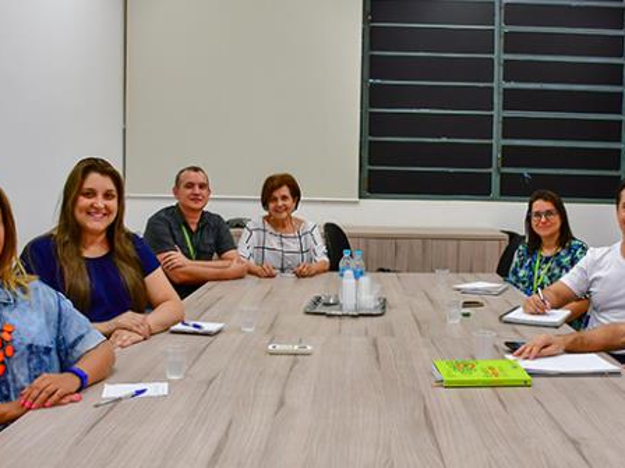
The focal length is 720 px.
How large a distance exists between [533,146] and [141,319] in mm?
4549

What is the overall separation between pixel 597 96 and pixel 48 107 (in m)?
4.42

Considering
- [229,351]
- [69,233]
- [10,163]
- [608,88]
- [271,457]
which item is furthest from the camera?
[608,88]

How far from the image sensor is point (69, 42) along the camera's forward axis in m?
5.05

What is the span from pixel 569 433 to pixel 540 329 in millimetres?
1208

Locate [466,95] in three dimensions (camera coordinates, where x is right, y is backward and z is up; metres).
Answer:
(1.34, -6.20, 1.20)

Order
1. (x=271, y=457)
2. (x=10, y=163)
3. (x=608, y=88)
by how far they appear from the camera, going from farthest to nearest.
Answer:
(x=608, y=88) → (x=10, y=163) → (x=271, y=457)

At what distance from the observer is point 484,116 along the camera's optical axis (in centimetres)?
620

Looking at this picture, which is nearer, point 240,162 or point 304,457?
point 304,457

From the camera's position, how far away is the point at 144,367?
7.11ft

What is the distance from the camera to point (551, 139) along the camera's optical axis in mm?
6181

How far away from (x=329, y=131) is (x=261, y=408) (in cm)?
454

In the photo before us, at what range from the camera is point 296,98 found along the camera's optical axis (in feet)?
20.0

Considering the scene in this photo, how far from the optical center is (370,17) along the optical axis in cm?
622

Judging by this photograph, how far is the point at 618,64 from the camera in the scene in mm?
6116

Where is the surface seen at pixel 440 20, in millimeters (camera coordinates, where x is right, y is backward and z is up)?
(1105, -6192, 1849)

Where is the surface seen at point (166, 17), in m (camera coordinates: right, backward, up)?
(-1.22, -6.12, 1.82)

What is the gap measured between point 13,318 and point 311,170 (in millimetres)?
4303

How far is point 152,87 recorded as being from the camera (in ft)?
20.2

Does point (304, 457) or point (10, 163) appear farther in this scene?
point (10, 163)

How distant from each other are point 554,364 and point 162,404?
46.2 inches

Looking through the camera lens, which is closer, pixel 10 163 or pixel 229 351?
pixel 229 351

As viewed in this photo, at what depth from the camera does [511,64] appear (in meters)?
6.17
